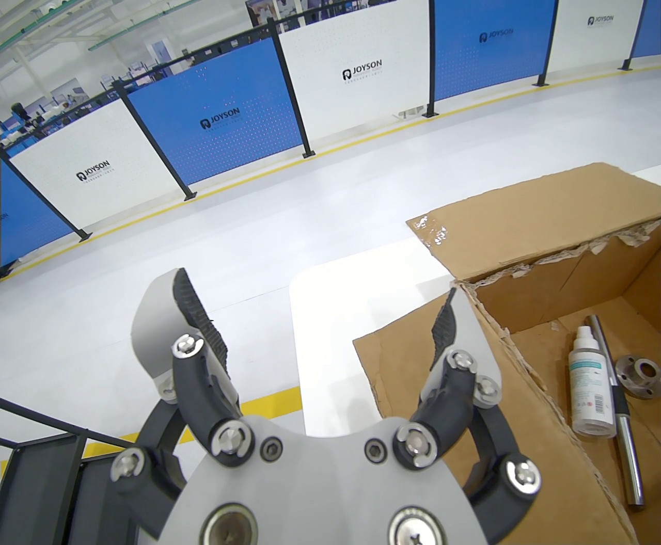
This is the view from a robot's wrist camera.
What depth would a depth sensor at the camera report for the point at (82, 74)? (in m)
2.6 metres.

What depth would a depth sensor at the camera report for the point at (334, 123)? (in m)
2.5 metres.

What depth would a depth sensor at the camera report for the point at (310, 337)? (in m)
0.4 metres.

